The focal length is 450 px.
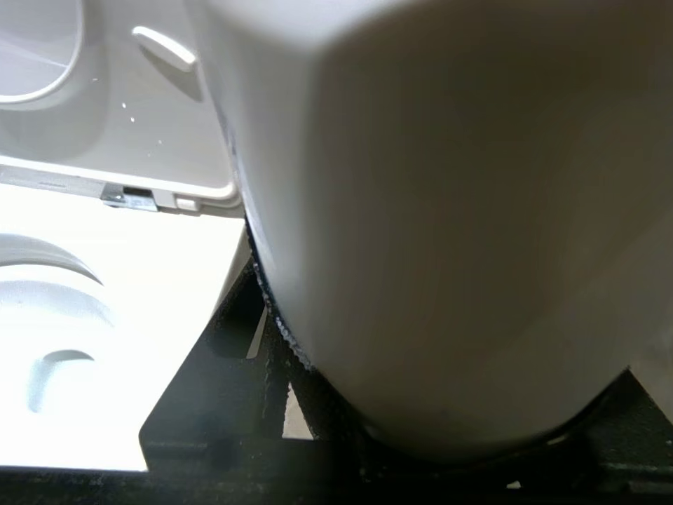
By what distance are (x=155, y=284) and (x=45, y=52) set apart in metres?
0.210

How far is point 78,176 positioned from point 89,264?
86 millimetres

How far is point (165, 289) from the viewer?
0.434m

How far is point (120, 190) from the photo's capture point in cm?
45.1

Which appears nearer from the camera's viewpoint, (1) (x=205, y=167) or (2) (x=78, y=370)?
(1) (x=205, y=167)

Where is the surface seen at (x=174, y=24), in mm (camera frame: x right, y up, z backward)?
(-112, 157, -315)

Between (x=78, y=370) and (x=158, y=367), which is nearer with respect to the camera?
(x=158, y=367)

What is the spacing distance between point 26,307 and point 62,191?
0.160 m

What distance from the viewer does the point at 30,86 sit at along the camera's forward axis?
1.247 feet

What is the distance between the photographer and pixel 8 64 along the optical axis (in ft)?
1.218

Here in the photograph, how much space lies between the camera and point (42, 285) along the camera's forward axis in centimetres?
50.6

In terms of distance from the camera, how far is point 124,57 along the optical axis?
1.105 ft

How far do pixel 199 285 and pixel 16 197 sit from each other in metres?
0.212

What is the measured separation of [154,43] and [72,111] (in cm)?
10.8

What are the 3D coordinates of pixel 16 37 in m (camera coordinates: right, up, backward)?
(-0.248, 0.166, -0.357)

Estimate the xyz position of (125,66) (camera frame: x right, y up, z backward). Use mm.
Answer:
(-158, 139, -343)

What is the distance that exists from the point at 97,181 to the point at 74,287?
133 mm

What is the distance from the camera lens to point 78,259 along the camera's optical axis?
0.451 meters

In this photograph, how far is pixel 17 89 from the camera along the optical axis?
38.3 centimetres

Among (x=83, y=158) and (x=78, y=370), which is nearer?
(x=83, y=158)

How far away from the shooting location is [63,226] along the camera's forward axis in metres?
0.455
